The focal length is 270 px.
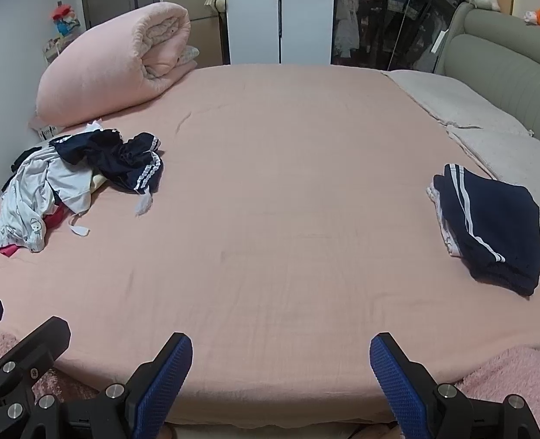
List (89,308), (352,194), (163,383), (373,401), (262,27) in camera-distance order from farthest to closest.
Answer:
(262,27), (352,194), (89,308), (373,401), (163,383)

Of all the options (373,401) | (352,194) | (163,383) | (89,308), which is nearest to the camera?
(163,383)

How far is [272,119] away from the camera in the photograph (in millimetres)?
619

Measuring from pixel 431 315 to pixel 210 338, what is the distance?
0.837 feet

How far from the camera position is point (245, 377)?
0.23 m

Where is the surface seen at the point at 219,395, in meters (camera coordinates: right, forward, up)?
(-0.051, 0.215, -0.168)

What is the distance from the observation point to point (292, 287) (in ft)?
0.98

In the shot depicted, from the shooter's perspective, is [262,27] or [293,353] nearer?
[293,353]

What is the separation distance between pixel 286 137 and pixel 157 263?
36.6 cm

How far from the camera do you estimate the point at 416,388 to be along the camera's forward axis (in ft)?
0.21

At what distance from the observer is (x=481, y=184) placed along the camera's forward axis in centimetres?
33.6

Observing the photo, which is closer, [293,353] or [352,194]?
[293,353]

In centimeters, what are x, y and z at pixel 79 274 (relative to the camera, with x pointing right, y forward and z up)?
(-29.0, 32.2, -7.1)

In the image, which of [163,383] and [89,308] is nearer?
[163,383]

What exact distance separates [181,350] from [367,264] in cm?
27.1

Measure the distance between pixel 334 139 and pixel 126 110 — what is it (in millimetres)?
753

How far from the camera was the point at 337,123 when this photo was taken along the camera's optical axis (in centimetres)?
60.5

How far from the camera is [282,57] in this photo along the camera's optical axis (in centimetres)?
170.3

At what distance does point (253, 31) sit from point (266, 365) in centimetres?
202.0

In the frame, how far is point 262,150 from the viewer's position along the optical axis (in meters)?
0.51

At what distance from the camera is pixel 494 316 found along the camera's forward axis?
0.24 metres

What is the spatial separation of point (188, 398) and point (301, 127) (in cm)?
56.0

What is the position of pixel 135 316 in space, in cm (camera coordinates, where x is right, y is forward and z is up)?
(-16.4, 27.6, -11.0)
